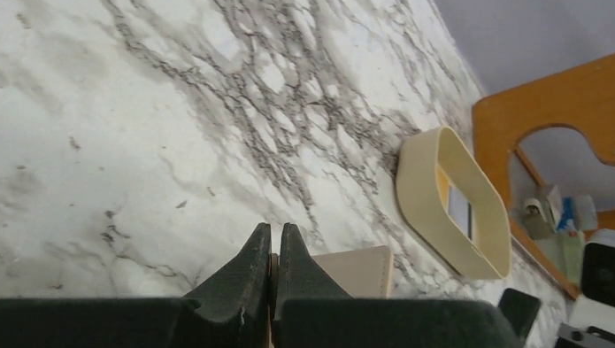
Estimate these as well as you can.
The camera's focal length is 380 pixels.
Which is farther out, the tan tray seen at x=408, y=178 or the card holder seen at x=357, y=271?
The tan tray.

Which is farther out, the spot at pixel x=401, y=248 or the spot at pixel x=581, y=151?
The spot at pixel x=581, y=151.

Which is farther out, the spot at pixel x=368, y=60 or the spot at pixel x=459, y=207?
The spot at pixel x=459, y=207.

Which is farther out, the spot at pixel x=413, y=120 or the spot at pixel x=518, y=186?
The spot at pixel x=518, y=186.

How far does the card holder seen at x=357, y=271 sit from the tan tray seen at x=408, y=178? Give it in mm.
Approximately 194 millimetres.

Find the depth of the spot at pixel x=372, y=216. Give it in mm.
Approximately 321 millimetres.

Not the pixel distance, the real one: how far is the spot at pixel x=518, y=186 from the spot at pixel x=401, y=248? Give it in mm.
Approximately 417 millimetres.

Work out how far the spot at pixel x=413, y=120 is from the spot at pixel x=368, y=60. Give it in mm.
Approximately 90 millimetres.

